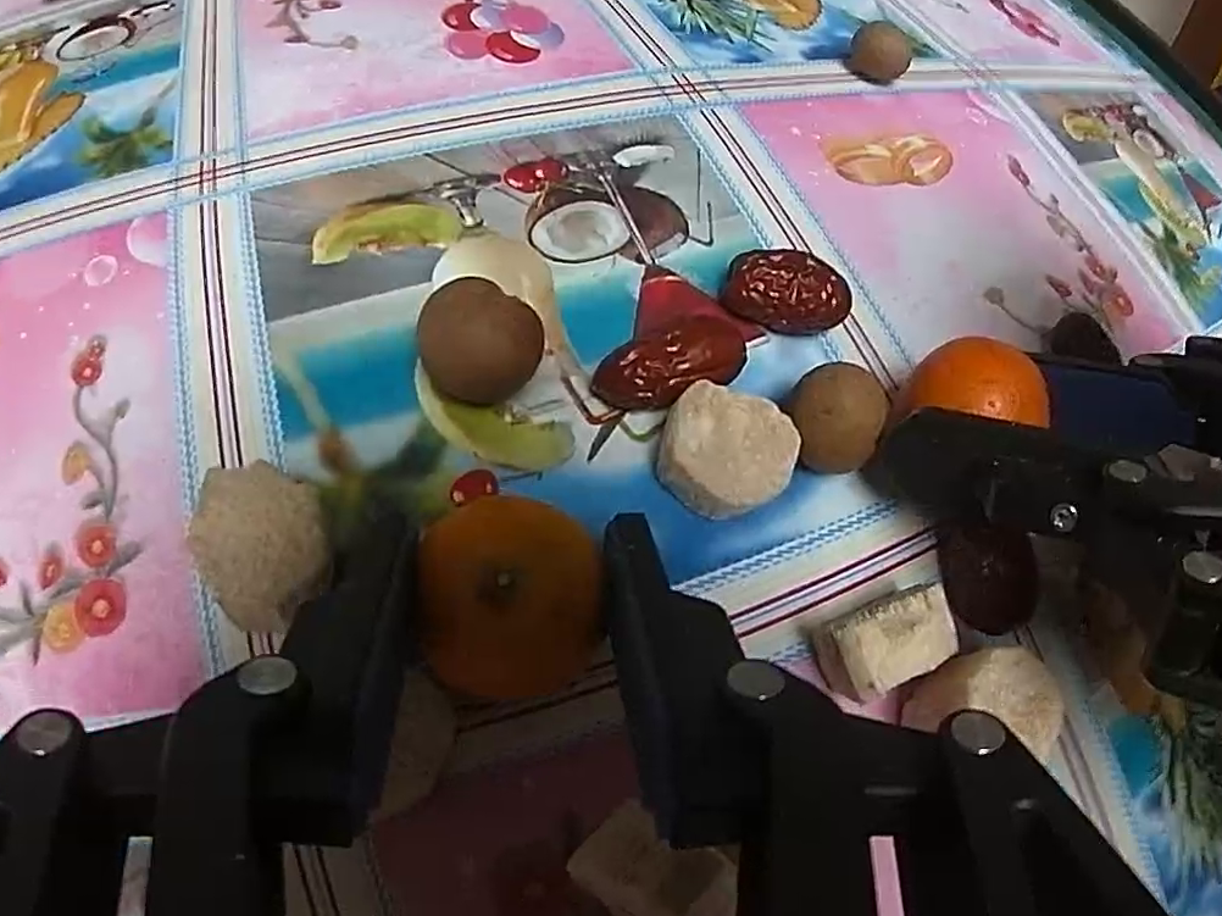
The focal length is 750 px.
Which side of the round brown fruit near (483, 342) would I tap, left or right as seen in the image, to move it farther from the wrinkly dark red date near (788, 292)?

right

If someone behind the camera can't find the round brown fruit near (483, 342), should I say check to the right or left of the wrinkly dark red date?

left

